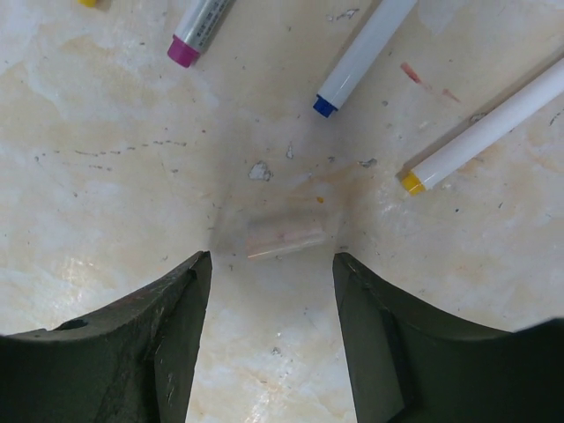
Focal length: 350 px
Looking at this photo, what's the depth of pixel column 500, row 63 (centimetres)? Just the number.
12.1

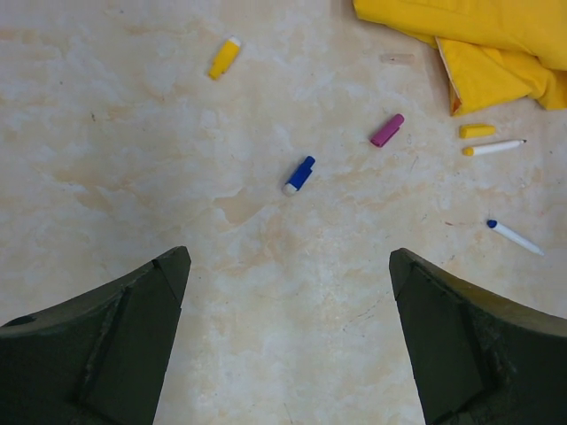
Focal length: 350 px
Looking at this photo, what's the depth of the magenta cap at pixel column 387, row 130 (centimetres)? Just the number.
33.5

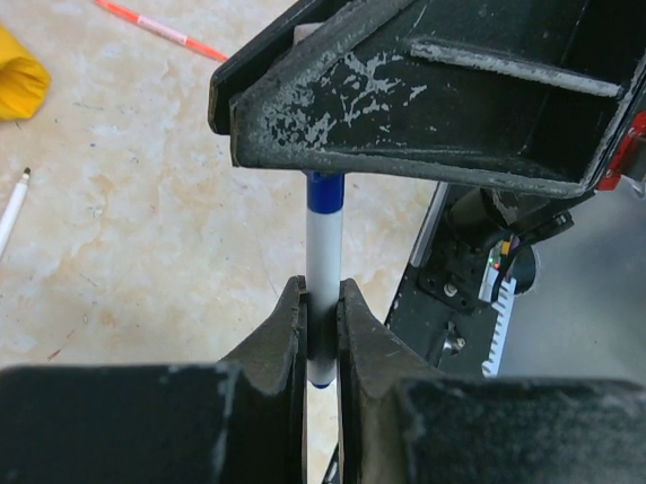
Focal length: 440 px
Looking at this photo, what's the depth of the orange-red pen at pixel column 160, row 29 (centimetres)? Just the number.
43.2

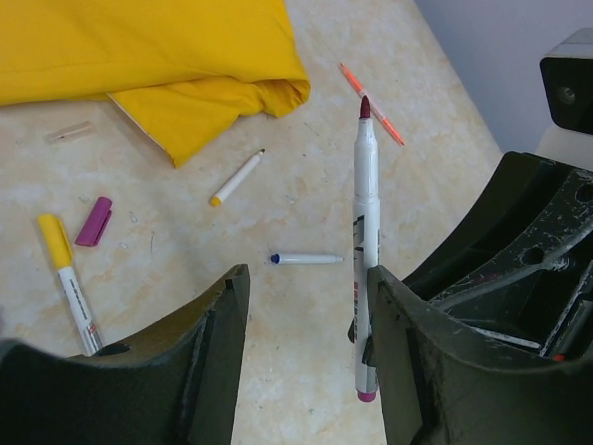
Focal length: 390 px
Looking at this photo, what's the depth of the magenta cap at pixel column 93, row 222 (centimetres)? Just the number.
29.9

